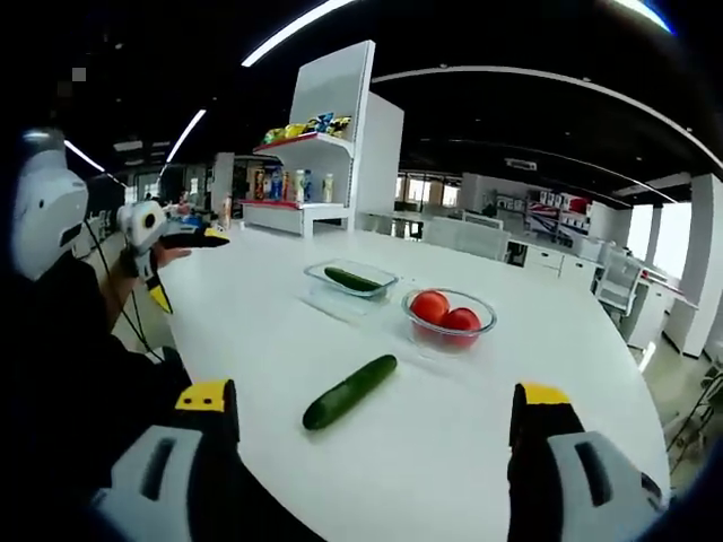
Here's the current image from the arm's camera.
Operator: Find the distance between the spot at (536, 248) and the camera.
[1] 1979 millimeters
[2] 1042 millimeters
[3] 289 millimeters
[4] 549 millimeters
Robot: 1
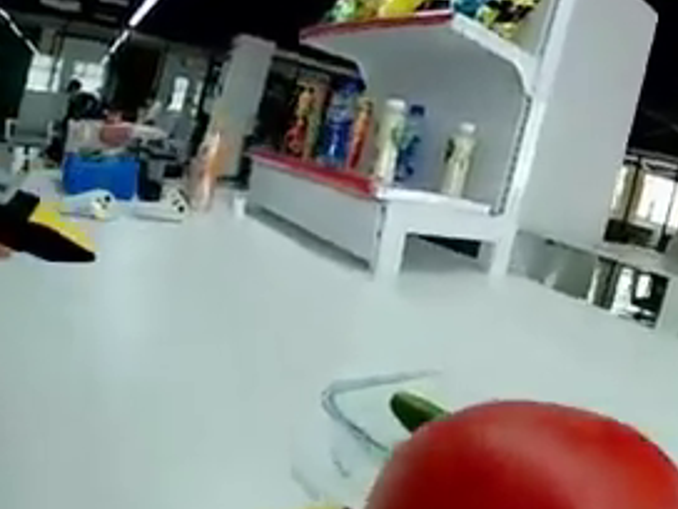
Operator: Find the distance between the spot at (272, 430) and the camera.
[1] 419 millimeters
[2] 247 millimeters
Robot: 1
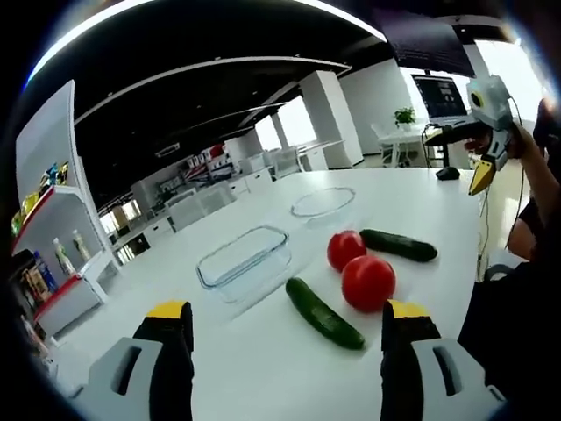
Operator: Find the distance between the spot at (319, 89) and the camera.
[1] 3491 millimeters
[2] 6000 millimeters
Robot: 1
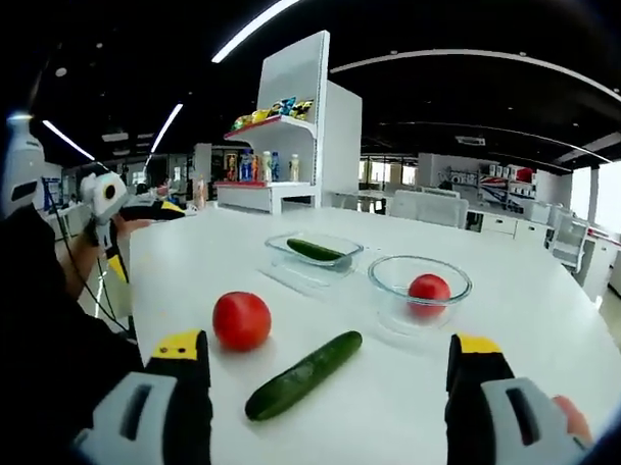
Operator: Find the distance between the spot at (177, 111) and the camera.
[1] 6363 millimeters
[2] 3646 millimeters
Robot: 2
